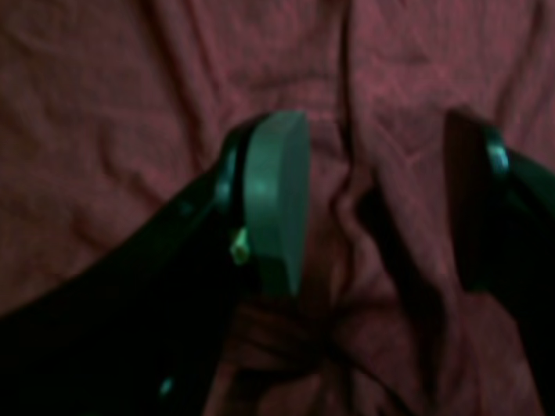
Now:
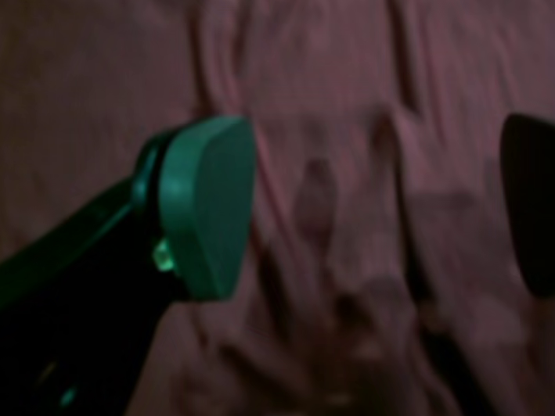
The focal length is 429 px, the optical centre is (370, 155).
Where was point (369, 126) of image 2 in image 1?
out of view
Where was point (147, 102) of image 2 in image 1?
out of view
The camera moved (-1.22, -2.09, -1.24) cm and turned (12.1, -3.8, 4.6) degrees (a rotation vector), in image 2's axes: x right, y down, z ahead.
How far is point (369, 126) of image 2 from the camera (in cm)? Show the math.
Same point in image 1: out of view, so can't triangulate
Estimated depth ≈ 20.2 cm
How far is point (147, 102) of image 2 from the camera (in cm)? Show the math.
Same point in image 1: out of view, so can't triangulate
Estimated depth ≈ 20.3 cm
